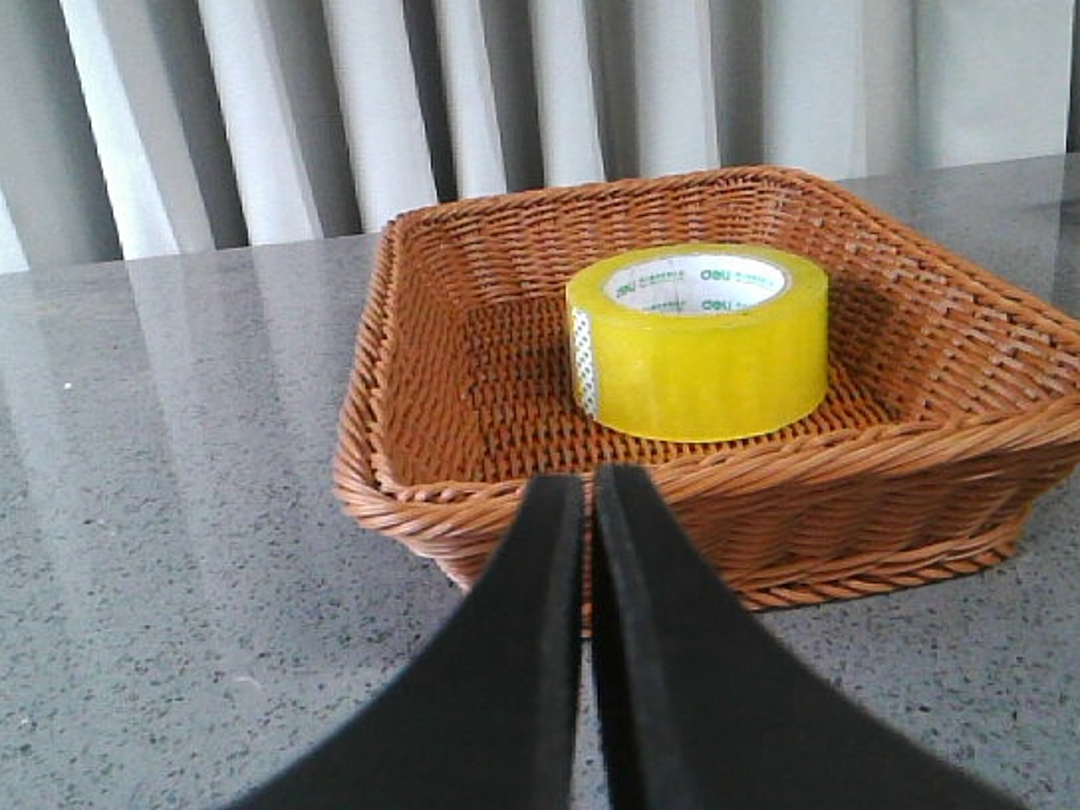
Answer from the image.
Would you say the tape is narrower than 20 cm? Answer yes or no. yes
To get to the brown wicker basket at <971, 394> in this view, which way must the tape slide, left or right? right
